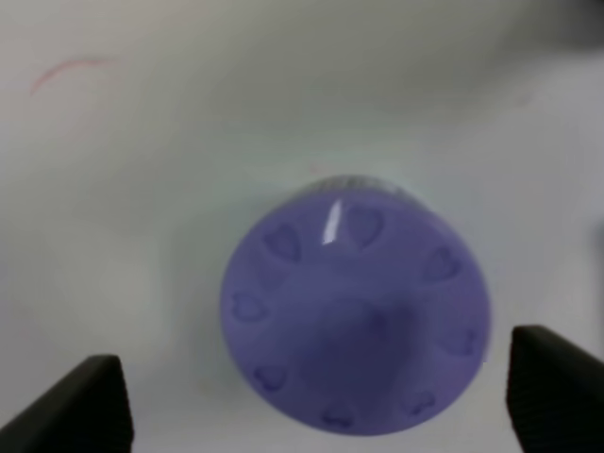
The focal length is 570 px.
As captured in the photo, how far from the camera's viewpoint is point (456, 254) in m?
0.15

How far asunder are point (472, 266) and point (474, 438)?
4.18 inches

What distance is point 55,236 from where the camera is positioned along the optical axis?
225 mm

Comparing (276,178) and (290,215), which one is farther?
(276,178)

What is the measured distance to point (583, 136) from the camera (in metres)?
0.19

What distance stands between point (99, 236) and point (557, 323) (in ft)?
0.57

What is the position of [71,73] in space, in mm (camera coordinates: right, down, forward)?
(-84, -56, 206)

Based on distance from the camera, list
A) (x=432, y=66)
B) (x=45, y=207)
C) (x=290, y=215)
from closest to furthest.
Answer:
1. (x=290, y=215)
2. (x=432, y=66)
3. (x=45, y=207)

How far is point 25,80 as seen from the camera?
0.21 meters

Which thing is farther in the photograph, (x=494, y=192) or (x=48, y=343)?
(x=48, y=343)

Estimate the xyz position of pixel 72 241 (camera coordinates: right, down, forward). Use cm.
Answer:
(-9.1, 0.4, 22.5)

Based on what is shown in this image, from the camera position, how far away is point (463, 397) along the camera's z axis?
0.22 metres

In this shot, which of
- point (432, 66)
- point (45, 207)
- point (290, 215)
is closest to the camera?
point (290, 215)

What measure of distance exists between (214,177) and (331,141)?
0.04m

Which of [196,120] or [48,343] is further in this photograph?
[48,343]

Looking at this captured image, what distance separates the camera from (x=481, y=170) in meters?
0.20

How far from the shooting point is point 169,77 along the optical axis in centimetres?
20.3

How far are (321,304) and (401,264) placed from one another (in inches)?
0.96

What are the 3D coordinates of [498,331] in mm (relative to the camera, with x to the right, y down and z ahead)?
(71, 38, 213)

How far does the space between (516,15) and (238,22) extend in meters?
0.09

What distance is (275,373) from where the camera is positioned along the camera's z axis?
0.17 meters

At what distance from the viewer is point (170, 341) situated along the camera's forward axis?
0.761 feet

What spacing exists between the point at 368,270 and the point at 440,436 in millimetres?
109
